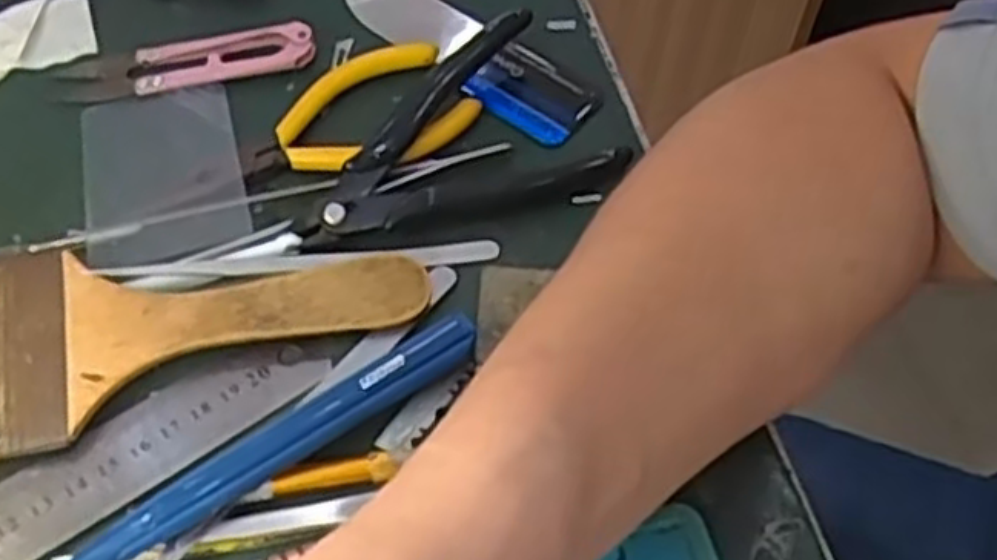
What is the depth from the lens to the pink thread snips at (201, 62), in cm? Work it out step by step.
Opposite edges: (62, 85), (315, 40)
Actual size across the line of sight ≈ 10.0 cm
Size in the image = √((315 - 62)² + (85 - 40)²) = 257 px
Focal length ≈ 1040 px
Distance = focal length · actual size / size in the image = 1040 · 10.0 / 257 = 40.5 cm
